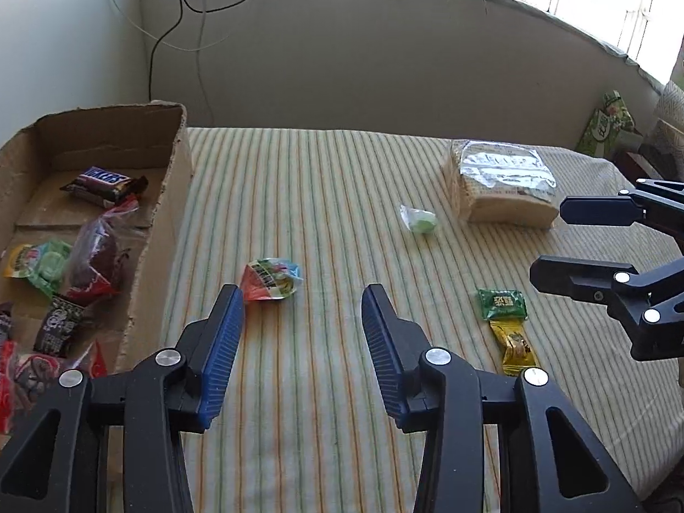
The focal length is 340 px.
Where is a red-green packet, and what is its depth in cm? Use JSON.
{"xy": [271, 276], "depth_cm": 19.4}
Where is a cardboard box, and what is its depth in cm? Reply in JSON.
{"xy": [156, 220], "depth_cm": 15.9}
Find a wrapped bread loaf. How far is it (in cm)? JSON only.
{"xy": [500, 179], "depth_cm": 25.6}
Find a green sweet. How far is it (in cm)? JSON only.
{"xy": [500, 303], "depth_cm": 20.2}
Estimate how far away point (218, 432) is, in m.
0.136
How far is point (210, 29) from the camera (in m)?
0.544
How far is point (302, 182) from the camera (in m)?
0.287
